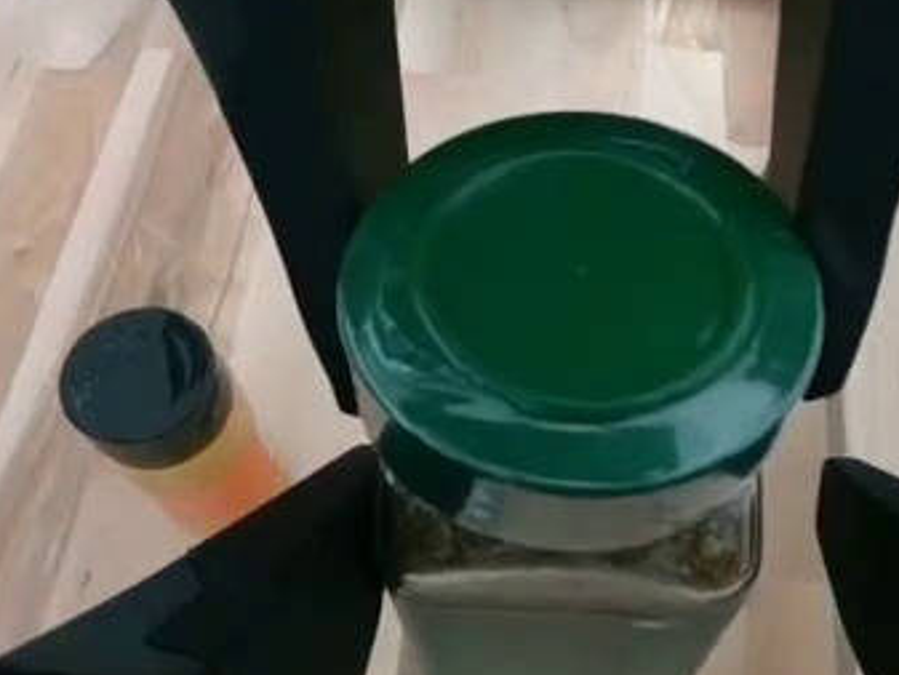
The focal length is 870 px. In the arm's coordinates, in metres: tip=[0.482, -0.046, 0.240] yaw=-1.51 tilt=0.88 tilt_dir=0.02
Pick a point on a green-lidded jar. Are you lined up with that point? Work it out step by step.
Green-lidded jar: pixel (574, 390)
Where the gripper would land, going straight down: (612, 489)
Offset right in the picture ≈ -0.008 m
Offset up in the picture ≈ -0.006 m (measured parallel to the ground, though from here the point appears above the landing spot)
Picture right, in the arm's axes = (cos(yaw), sin(yaw)) = (cos(-1.51), sin(-1.51)) = (0.061, -0.998)
Picture up, in the arm's axes = (-sin(yaw), cos(yaw)) = (0.998, 0.061)
Move = offset right × picture right + offset up × picture up = -0.008 × (0.061, -0.998) + (-0.006) × (0.998, 0.061) = (-0.006, 0.008) m
Goal = tip + move = (0.482, -0.046) + (-0.006, 0.008) = (0.476, -0.038) m
Distance to move = √((-0.006)² + 0.008²) = 0.010 m
Lined up (within 0.02 m)? 0.010 < 0.02, so yes
